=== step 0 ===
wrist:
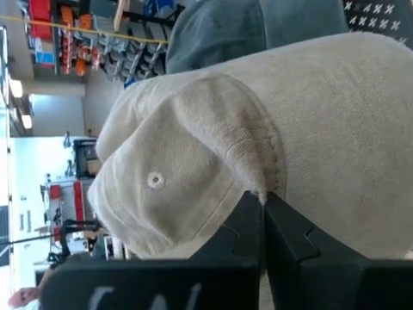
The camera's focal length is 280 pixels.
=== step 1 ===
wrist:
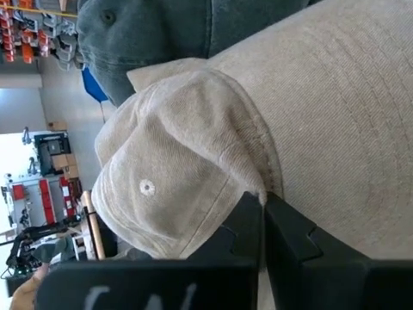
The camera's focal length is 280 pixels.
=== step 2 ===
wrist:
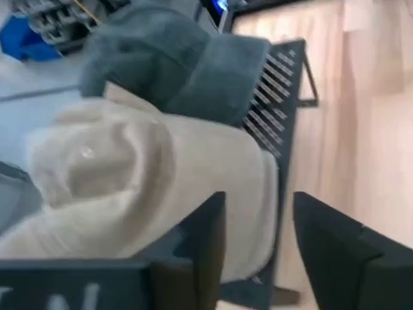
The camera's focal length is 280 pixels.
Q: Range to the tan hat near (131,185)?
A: Looks like 21.8cm.
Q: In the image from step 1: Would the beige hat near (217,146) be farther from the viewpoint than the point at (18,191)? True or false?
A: False.
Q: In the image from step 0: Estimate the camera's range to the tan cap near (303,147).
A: It's about 11.3cm away.
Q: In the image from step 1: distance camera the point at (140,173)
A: It's roughly 13.3cm from the lens.
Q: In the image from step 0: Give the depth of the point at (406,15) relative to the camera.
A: Roughly 20.6cm.
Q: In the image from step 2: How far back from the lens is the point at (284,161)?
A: Maybe 28.3cm.
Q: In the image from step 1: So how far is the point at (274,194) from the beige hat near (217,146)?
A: They're about 3.1cm apart.
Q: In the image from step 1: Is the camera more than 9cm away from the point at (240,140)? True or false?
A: True.
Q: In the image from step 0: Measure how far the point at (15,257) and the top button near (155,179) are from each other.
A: About 565.2cm, straight-line.
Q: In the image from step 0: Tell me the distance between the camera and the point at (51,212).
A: I'd estimate 520.0cm.
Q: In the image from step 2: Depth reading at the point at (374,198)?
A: Roughly 34.4cm from the viewpoint.
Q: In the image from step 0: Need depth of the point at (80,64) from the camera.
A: Estimated at 303.6cm.
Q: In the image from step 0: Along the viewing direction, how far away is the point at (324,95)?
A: The depth is 11.9cm.
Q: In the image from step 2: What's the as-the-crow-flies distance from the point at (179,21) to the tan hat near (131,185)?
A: I get 21.2cm.
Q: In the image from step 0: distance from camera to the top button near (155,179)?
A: It's about 12.7cm away.
